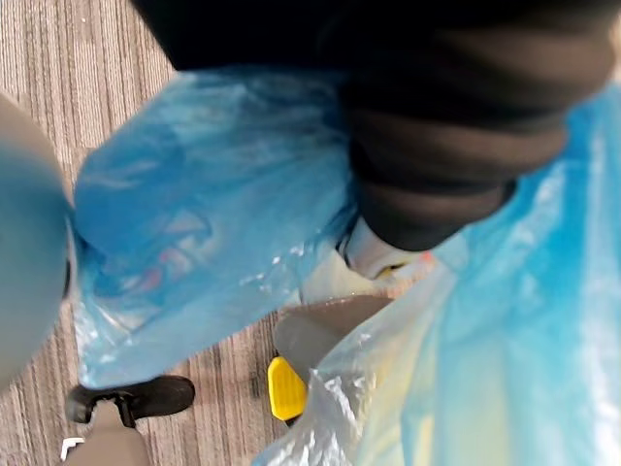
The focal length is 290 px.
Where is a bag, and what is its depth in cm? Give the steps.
Location: (212, 204)
Edges: (79, 234), (352, 212)
Span in the image = √((352 - 79)² + (234 - 212)²) = 274 px
Real span ≈ 7.7 cm
Distance = focal length × real span / span in the image = 290 × 7.7 / 274 = 8.1 cm
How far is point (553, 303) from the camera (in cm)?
12.0
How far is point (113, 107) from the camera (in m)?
0.531
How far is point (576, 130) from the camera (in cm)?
9.1
